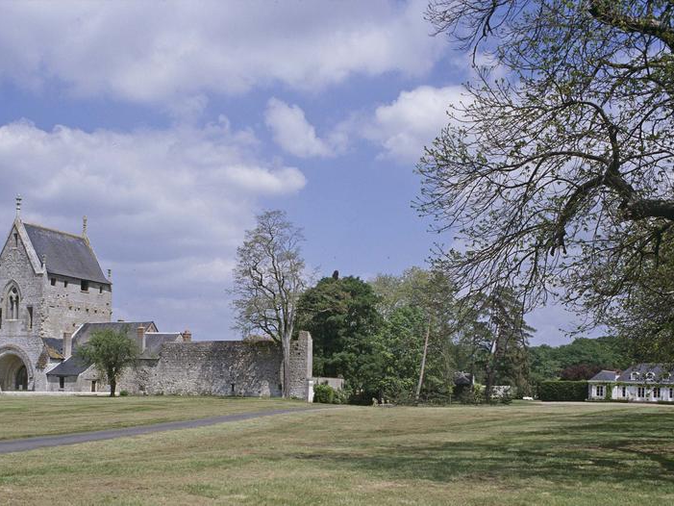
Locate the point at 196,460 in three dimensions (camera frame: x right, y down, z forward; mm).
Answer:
(-2365, 3491, 12167)

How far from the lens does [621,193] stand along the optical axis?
1055 cm

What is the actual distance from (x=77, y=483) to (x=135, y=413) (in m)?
20.8

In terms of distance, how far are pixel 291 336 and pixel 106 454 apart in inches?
1468

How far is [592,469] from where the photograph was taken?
11.1 m

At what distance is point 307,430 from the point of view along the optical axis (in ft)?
69.7

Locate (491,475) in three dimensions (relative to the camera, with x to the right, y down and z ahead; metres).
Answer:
(2.18, 3.14, 10.29)

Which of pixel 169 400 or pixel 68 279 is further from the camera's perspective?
pixel 68 279

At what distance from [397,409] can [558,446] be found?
23393 mm

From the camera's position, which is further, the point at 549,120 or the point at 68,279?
the point at 68,279

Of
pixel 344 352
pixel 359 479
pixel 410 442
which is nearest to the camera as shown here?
pixel 359 479

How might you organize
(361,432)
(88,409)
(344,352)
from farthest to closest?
(344,352)
(88,409)
(361,432)

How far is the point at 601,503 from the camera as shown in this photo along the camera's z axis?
26.6 feet

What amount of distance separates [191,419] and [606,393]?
51514 millimetres

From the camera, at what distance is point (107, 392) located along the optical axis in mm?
56750

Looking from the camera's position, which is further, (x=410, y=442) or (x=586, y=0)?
(x=410, y=442)

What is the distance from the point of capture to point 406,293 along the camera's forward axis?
211 feet

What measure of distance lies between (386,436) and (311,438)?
83.5 inches

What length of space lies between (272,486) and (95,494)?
212 cm

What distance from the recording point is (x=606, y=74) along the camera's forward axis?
10.9 meters

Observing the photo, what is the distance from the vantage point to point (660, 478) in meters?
10.2

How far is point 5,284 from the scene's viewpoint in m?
65.4

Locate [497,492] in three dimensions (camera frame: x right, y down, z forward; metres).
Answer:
(1.95, 2.90, 8.84)
